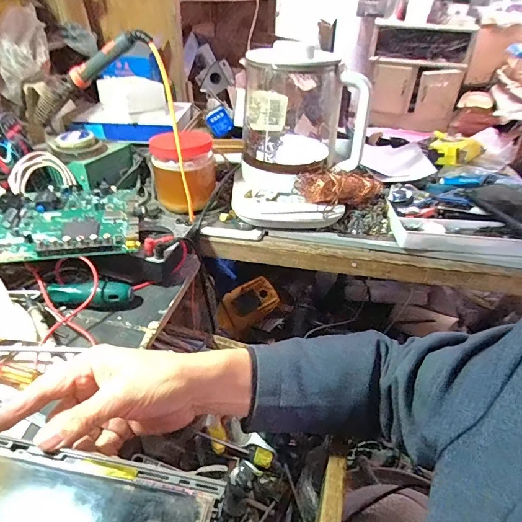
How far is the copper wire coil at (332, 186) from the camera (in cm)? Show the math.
Opposite edges: (293, 185), (381, 190)
Real size ≈ 13.3 cm
Size in pixels = √((381 - 293)² + (190 - 185)²) = 88 px
Focal length ≈ 390 px
Distance from the camera = focal length × real size / size in pixels = 390 × 13.3 / 88 = 58.9 cm
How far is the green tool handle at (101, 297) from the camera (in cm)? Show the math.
Opposite edges: (49, 297), (133, 292)
Real size ≈ 9.8 cm
Size in pixels = √((133 - 49)² + (297 - 292)²) = 84 px
Distance from the camera = focal length × real size / size in pixels = 390 × 9.8 / 84 = 45.5 cm
